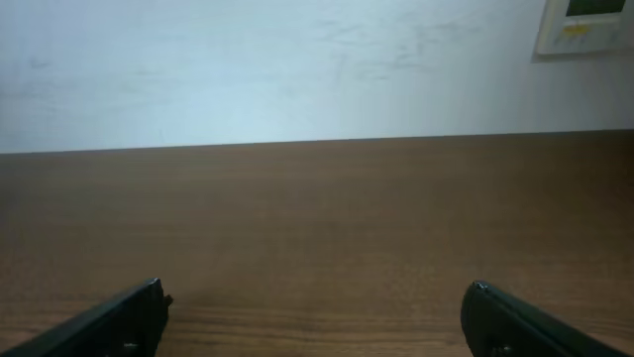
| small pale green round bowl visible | no |
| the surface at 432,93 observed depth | 574 mm |
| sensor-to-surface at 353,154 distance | 570 mm |
